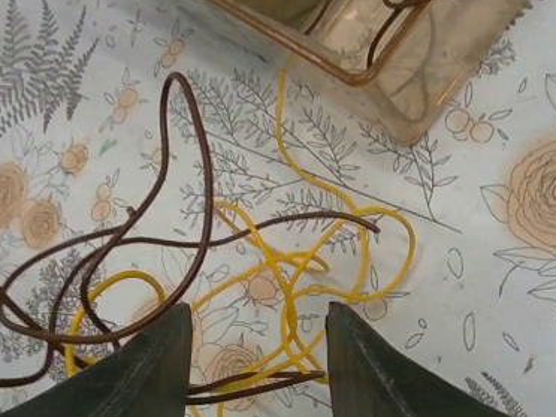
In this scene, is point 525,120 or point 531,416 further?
point 525,120

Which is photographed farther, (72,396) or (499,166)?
(499,166)

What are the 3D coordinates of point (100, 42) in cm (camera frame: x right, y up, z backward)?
(-9.9, 9.2, -32.9)

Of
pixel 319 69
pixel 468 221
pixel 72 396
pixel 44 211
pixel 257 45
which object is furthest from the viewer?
pixel 44 211

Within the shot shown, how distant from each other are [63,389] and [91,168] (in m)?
0.234

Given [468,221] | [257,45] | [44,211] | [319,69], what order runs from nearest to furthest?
[319,69]
[468,221]
[257,45]
[44,211]

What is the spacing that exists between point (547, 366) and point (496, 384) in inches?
0.67

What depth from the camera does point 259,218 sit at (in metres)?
0.252

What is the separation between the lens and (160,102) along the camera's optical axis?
0.296 meters

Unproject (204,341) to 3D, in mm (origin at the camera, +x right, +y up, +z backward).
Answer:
(-32, -57, -248)

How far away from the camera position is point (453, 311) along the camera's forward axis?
0.206 metres

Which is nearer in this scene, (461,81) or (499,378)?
(499,378)

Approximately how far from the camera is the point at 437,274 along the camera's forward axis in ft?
0.697

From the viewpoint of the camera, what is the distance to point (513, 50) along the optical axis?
0.731 feet

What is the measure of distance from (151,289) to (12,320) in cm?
9.2

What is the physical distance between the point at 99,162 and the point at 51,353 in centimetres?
10.0

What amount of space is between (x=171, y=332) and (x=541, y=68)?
0.560 ft

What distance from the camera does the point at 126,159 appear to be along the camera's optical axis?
297 millimetres

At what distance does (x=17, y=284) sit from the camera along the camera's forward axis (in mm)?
309

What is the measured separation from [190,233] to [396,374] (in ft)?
0.598

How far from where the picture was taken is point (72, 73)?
333mm

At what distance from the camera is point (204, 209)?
266 mm

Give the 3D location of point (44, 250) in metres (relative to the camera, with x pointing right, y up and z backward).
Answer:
(-0.124, -0.022, -0.307)
